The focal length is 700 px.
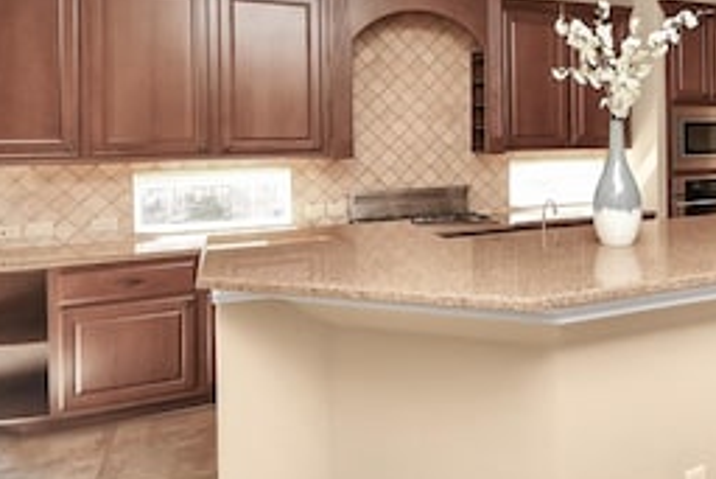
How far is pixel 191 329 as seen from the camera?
415cm

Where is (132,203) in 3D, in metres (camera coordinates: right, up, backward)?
(-1.19, 0.25, -4.56)

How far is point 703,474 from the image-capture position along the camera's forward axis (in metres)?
2.00

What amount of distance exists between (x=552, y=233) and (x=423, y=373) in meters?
0.79

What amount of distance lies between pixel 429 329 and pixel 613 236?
74 cm

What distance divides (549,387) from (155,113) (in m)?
3.00

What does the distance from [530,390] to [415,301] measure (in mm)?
438

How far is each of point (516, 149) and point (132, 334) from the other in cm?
238

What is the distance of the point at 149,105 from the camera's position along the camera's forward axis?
4.18m

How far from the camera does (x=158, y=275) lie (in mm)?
4067

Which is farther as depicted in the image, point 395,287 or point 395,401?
point 395,401

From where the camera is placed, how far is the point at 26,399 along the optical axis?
14.1 feet

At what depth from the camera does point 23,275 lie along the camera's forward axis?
457 centimetres

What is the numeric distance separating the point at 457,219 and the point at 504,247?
2.36 meters

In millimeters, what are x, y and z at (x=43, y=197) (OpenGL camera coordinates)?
(-1589, 281, -4450)

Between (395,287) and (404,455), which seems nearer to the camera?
(395,287)

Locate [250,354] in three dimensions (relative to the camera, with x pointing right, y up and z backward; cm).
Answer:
(-26, -31, -227)

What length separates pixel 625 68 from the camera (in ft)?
7.00

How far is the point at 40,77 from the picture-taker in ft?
13.3

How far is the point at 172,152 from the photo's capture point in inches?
167
